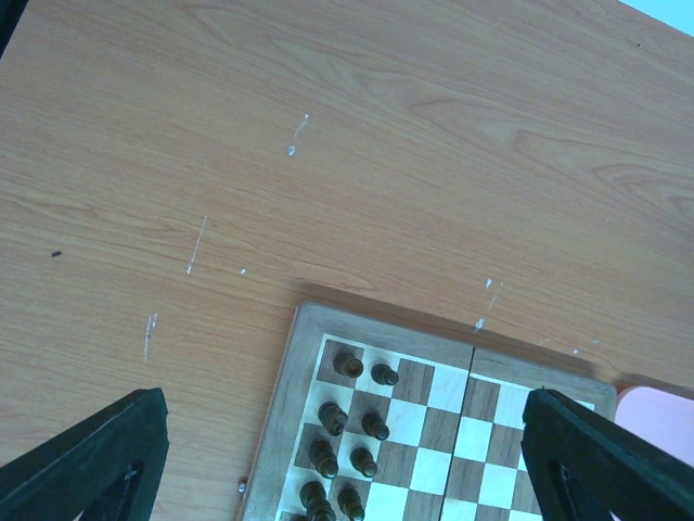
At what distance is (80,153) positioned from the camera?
315mm

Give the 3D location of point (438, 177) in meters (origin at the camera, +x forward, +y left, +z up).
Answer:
(0.377, -0.085, 0.076)

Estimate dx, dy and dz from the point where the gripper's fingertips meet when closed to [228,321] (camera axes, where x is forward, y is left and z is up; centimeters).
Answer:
(22.8, 8.8, -1.1)

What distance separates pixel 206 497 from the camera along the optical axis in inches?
12.03

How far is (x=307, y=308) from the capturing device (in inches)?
12.35

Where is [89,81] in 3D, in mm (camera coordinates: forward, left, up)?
(322, 195, 139)

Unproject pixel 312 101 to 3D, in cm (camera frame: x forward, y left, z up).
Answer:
(36.0, 2.5, 13.7)

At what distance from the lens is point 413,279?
0.360 metres

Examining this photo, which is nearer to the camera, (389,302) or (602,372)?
(389,302)

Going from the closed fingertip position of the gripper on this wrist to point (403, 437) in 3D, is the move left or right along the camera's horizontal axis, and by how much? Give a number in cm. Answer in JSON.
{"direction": "right", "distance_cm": 4.5}

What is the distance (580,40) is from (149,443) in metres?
0.520

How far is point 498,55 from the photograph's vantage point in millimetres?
407

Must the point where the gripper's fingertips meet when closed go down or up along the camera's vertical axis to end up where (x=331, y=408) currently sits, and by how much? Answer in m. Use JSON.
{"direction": "down", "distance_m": 0.067}

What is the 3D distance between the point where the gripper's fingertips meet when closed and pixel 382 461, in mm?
246

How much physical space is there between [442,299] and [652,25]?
39.2 centimetres

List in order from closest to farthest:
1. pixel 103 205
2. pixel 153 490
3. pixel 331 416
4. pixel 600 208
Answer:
pixel 153 490
pixel 331 416
pixel 103 205
pixel 600 208

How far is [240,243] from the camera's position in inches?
13.08

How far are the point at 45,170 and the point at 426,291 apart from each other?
0.309m

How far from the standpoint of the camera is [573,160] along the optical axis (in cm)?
41.1

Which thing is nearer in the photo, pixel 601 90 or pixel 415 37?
pixel 415 37

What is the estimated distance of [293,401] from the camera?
0.995 ft

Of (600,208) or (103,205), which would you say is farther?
(600,208)

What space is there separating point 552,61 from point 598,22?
79 mm

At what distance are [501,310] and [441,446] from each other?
129mm

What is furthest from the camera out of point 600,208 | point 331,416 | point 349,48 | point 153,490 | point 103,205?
point 600,208

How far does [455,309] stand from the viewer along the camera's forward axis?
366 mm

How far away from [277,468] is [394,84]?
328 mm
